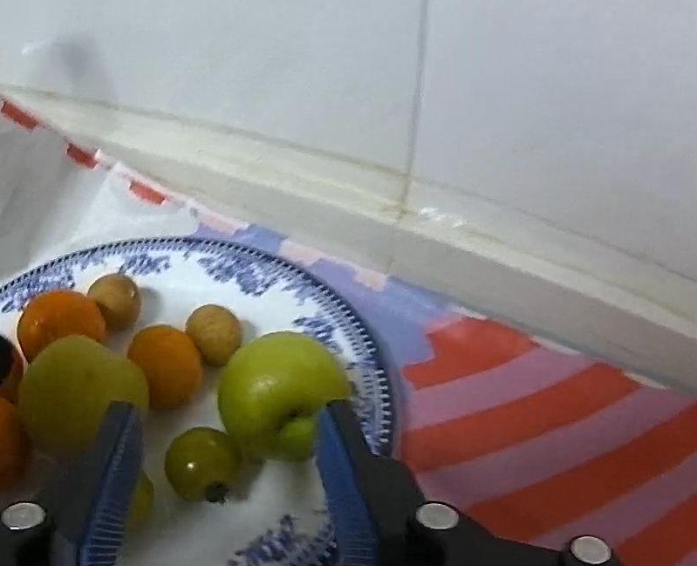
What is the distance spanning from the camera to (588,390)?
0.241m

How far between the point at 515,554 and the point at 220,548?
127 millimetres

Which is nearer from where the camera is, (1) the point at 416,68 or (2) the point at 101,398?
(2) the point at 101,398

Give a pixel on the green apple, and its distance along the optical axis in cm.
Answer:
[278,394], 18.3 cm

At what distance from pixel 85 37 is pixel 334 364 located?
0.273 m

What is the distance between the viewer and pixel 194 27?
263mm

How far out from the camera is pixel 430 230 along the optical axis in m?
0.265

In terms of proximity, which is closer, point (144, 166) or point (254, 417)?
point (254, 417)

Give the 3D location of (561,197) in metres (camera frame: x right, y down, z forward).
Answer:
(0.100, -0.038, 0.235)

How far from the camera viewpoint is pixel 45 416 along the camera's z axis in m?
0.165

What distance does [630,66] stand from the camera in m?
0.186

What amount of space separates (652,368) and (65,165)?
35.1 centimetres

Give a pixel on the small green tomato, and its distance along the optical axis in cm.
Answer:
(201,461), 17.8 cm

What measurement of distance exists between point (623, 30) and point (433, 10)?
8.3 cm

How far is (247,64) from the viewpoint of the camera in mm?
264

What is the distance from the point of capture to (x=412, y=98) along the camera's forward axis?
23.9 cm

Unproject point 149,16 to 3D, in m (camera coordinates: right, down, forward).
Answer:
(-0.109, -0.156, 0.268)

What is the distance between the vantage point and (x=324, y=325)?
0.254 meters

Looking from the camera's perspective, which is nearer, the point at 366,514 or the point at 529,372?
the point at 366,514
